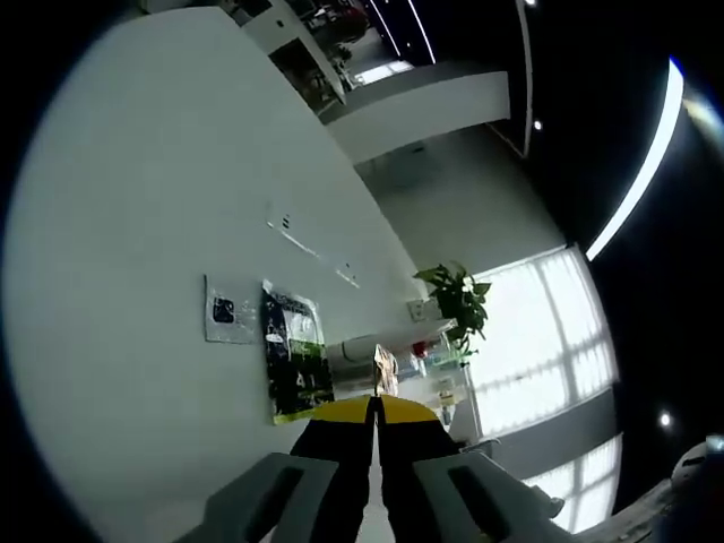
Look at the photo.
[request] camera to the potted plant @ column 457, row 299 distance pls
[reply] Somewhere near 97 centimetres.
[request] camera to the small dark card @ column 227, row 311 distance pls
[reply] Somewhere near 19 centimetres.
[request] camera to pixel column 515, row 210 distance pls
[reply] Somewhere near 235 centimetres.
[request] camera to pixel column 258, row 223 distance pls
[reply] Somewhere near 27 centimetres.
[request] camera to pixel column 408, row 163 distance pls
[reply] Somewhere near 302 centimetres.
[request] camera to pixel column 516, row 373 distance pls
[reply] Somewhere near 196 centimetres.
